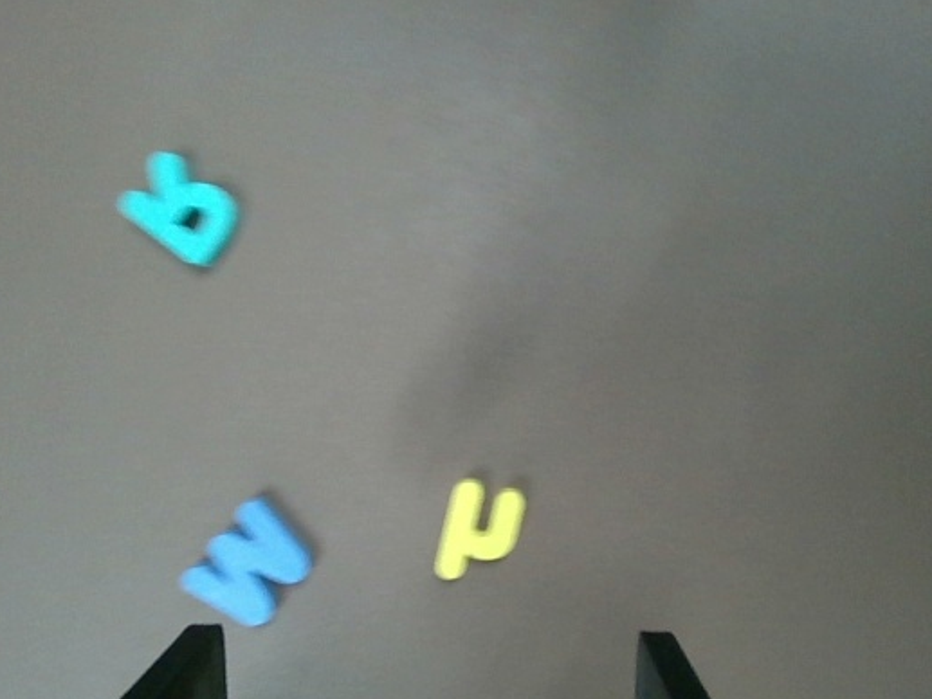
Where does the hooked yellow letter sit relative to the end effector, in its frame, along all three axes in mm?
right 6 mm / up 8 mm / forward 73 mm
